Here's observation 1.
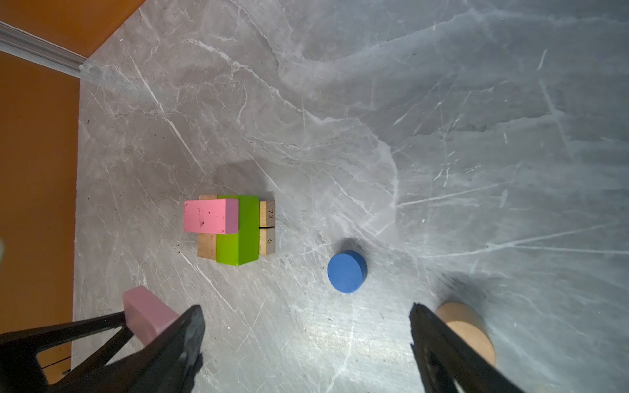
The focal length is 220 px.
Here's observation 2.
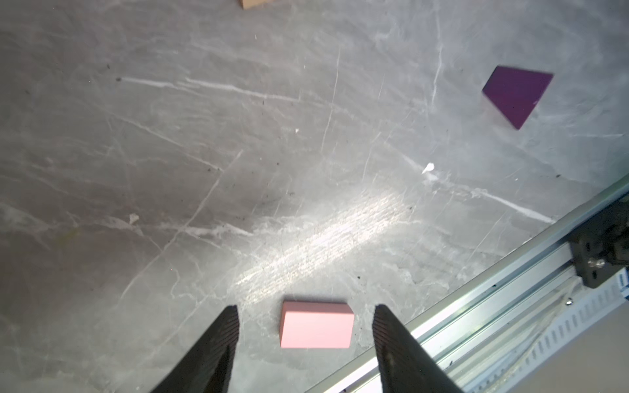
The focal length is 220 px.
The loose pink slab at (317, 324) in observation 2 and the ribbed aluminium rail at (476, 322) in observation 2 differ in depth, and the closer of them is the loose pink slab.
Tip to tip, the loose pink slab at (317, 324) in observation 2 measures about 6.3 centimeters.
